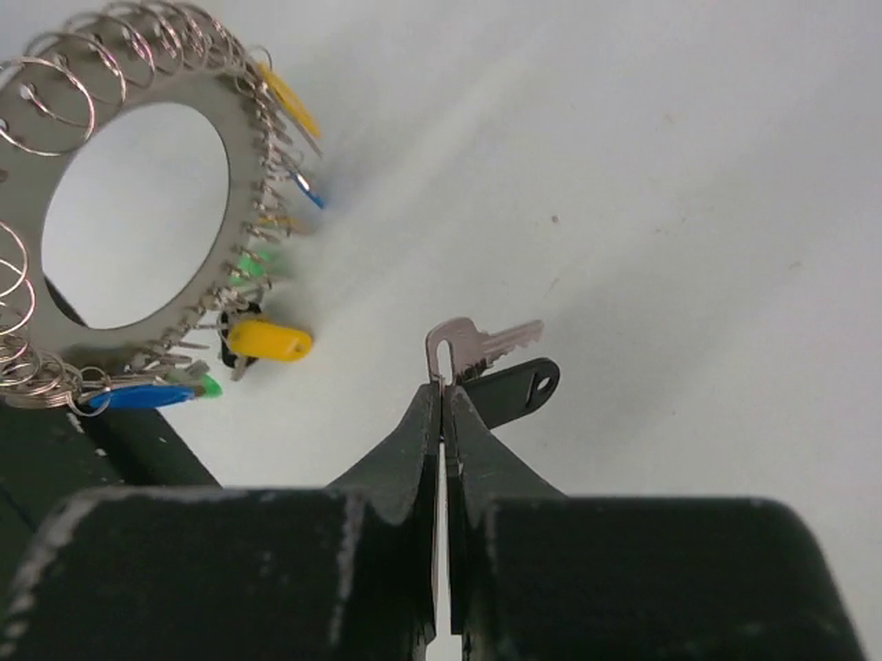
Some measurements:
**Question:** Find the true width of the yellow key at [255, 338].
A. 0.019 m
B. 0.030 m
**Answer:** A. 0.019 m

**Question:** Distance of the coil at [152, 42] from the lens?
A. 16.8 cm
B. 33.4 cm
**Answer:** A. 16.8 cm

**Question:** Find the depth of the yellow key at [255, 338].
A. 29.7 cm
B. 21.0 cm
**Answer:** A. 29.7 cm

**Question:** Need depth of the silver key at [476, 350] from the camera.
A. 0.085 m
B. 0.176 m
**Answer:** B. 0.176 m

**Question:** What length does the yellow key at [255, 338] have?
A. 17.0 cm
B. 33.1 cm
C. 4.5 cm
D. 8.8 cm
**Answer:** C. 4.5 cm

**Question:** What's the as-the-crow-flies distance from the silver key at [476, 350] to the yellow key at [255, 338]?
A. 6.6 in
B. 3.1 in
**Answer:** A. 6.6 in

